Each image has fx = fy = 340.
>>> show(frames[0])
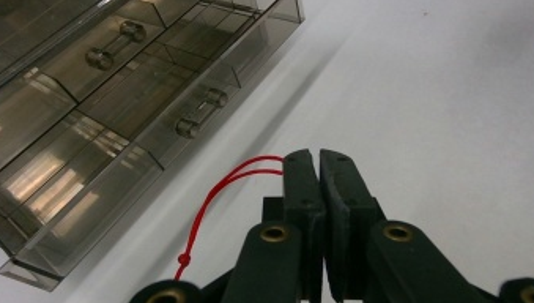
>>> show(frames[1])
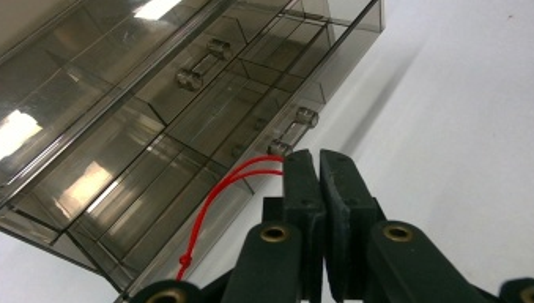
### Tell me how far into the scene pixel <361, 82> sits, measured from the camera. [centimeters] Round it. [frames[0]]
26 cm

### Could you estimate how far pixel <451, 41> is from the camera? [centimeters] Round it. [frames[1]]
26 cm

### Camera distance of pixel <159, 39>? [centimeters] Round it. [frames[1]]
26 cm

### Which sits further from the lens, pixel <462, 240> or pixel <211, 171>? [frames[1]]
pixel <211, 171>

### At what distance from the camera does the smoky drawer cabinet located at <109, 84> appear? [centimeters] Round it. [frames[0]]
22 cm

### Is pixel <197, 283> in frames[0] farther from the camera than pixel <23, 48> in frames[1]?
no

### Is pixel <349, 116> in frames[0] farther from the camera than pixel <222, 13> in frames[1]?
yes

